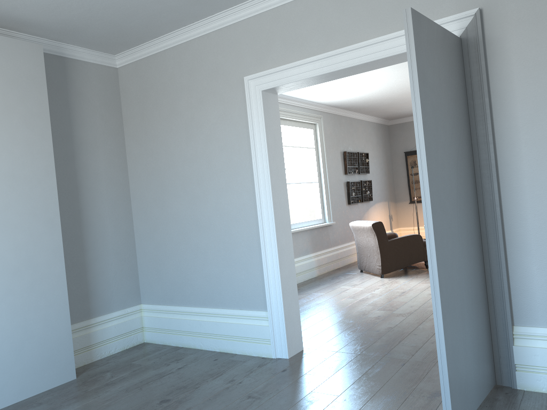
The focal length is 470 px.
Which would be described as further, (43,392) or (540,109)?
(43,392)

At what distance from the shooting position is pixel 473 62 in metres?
2.77

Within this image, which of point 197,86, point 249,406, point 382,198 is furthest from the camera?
point 382,198

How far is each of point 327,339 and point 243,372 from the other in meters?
0.91

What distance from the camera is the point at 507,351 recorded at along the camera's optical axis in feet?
9.01

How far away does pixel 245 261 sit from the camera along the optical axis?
12.6 feet

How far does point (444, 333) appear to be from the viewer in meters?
2.25

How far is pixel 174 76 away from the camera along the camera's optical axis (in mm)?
4164

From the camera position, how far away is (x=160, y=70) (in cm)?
426

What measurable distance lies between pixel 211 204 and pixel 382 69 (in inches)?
127

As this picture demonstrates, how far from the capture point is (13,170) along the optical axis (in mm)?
3406

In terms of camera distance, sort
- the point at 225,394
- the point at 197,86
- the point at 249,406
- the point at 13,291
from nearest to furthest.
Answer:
the point at 249,406, the point at 225,394, the point at 13,291, the point at 197,86

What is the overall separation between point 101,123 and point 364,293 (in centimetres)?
352

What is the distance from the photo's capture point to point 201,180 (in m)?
4.05

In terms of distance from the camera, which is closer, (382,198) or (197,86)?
(197,86)

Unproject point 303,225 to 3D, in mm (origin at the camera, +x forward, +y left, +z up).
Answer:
(7254, -454, -354)

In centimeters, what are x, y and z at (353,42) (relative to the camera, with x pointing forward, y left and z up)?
(320, -54, 108)

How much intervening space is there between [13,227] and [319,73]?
2.43 meters

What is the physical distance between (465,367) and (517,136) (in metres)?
1.30

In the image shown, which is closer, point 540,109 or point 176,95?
point 540,109

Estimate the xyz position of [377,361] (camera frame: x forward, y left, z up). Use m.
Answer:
(3.39, -0.75, -1.14)

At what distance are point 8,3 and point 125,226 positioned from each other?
2.08 m

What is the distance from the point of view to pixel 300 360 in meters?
3.58
